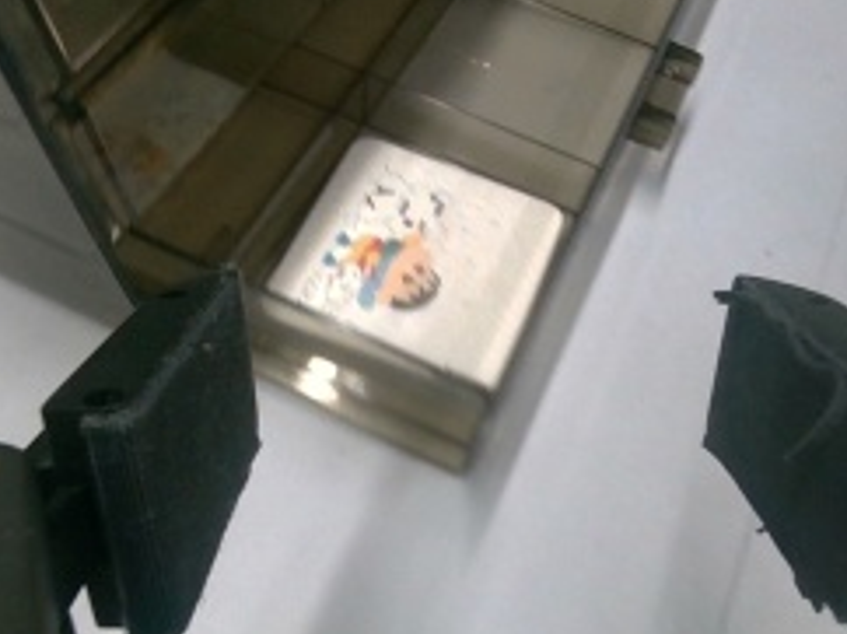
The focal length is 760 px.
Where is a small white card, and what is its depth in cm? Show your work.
Location: (421, 250)
Edges: (316, 209), (531, 301)
Size in the image = √((531 − 316)² + (301 − 209)²) = 234 px
Physical size ≈ 5.9 cm
Depth = focal length × physical size ÷ size in the image = 760 × 5.9 ÷ 234 = 19.2 cm
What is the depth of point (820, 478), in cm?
8.2
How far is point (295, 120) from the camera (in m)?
0.179
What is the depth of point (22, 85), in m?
0.107
